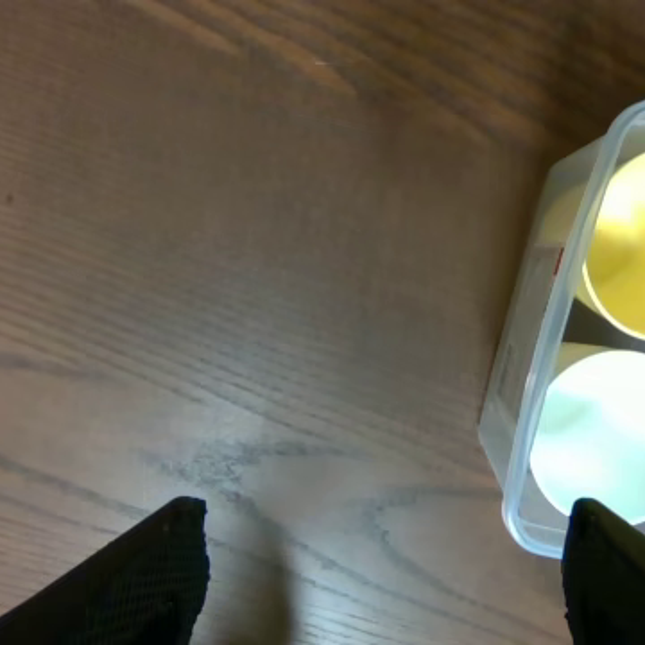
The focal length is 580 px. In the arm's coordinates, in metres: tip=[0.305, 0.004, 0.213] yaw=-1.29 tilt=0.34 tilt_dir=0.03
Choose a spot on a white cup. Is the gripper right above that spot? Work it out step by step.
White cup: at (617, 447)
Spot straight below the gripper: (339, 333)
Error right in the image: about 0.115 m
Error up in the image: about -0.036 m
Image right, in the arm's axes = (cos(yaw), sin(yaw)) = (cos(-1.29), sin(-1.29)) = (0.277, -0.961)
Image up, in the arm's axes = (-sin(yaw), cos(yaw)) = (0.961, 0.277)
Move = error right * image right + error up * image up = 0.115 * (0.277, -0.961) + (-0.036) * (0.961, 0.277) = (-0.003, -0.120) m
New position = tip + move = (0.305, 0.004) + (-0.003, -0.120) = (0.302, -0.116) m
Length of the move = sqrt((-0.003)^2 + (-0.120)^2) = 0.120 m
Lined up (within 0.02 m)? 0.120 >= 0.02, so no
